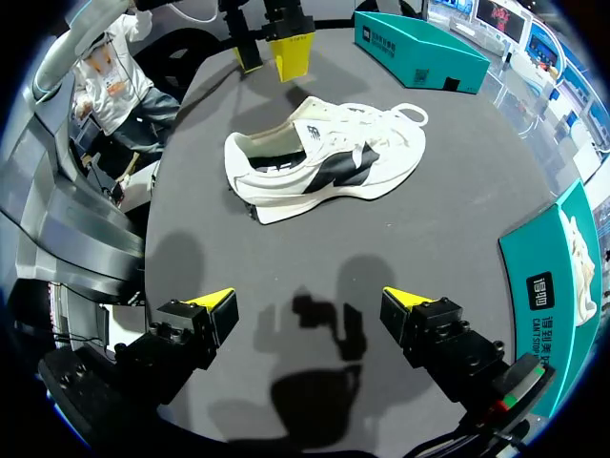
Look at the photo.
Seen from the camera, the dark table at (206, 239) lies at a depth of 11.2 in.
The dark table at (206, 239) lies at a distance from the spot at pixel (433, 231) of about 13.3 in.
From the viewpoint of this photo, the spot at pixel (313, 241) is 10.4 in away.
